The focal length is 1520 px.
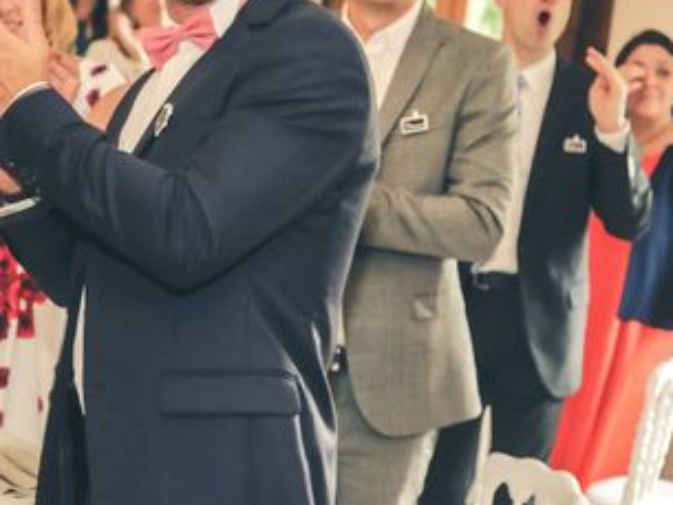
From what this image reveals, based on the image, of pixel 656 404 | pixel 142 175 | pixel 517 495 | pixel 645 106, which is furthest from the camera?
pixel 645 106

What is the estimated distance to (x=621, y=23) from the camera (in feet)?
19.0

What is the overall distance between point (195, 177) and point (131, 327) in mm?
192

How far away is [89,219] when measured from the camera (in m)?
1.57

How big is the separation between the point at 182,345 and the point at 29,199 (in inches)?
12.1

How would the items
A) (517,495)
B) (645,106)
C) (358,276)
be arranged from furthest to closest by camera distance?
1. (645,106)
2. (358,276)
3. (517,495)

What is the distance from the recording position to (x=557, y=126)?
369cm

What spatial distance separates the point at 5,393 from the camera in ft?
9.76

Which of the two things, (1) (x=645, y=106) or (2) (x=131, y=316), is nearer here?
(2) (x=131, y=316)

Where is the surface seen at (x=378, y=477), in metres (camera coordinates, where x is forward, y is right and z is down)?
(2.91, 0.08, 0.43)

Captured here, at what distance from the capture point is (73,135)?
62.3 inches

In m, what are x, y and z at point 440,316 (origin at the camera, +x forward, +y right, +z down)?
(2.94, 0.20, 0.12)

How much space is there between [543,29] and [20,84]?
2.45 meters

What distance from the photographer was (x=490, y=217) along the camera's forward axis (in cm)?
291

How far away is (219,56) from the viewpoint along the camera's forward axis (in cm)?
171

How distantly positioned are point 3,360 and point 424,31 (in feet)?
3.48

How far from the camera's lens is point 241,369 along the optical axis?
162 centimetres

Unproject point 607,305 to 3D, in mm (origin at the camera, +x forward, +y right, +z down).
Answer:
(4538, 807, 157)

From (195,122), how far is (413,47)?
1.39m

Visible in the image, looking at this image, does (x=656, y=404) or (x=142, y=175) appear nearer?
(x=142, y=175)

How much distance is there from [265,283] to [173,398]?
6.3 inches

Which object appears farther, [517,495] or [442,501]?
[442,501]

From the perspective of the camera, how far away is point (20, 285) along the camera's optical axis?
9.91 ft
